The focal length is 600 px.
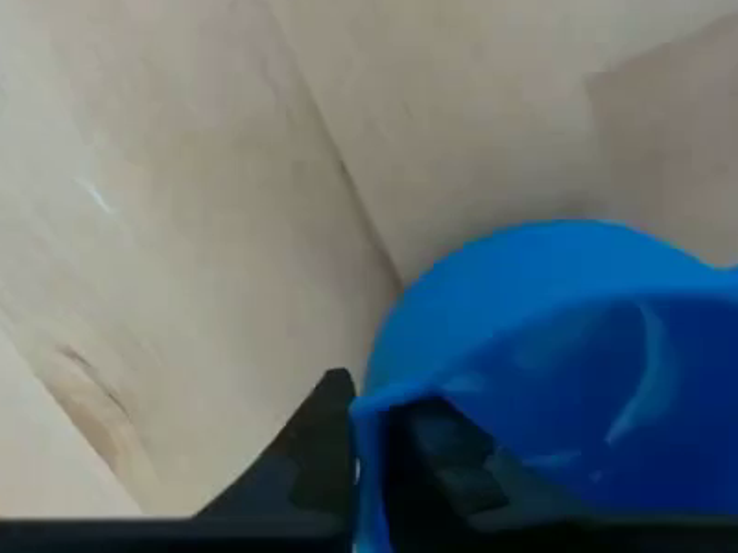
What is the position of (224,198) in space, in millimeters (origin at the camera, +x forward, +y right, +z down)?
(127, -31, -17)

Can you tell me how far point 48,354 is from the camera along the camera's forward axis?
0.143 metres

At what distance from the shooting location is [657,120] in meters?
0.121

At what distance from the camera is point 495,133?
0.401 ft

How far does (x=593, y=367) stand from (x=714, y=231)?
0.038m

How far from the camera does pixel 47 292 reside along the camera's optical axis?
0.136 metres

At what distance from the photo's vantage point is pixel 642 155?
12.4cm

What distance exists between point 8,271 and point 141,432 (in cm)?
5.2

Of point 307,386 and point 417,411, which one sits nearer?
point 417,411

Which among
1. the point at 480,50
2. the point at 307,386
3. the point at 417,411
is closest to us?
the point at 417,411

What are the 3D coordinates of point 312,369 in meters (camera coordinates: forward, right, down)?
(0.144, -0.014, 0.022)

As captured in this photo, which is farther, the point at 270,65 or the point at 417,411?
the point at 270,65

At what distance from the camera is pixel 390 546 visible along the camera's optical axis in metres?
0.093

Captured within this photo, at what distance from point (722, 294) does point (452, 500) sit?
0.073 metres

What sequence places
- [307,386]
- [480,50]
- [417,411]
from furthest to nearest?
1. [307,386]
2. [480,50]
3. [417,411]

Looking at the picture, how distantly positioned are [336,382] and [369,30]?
6.5 centimetres

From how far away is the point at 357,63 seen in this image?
0.117 meters

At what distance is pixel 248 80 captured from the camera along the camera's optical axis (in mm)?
118

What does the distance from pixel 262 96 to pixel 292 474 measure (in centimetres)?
7.9

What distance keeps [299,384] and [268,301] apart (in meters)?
0.023

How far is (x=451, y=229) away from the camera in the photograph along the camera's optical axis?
130 mm

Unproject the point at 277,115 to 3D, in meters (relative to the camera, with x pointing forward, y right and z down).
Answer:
(0.121, -0.018, -0.032)

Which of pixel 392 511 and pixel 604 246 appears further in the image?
pixel 604 246
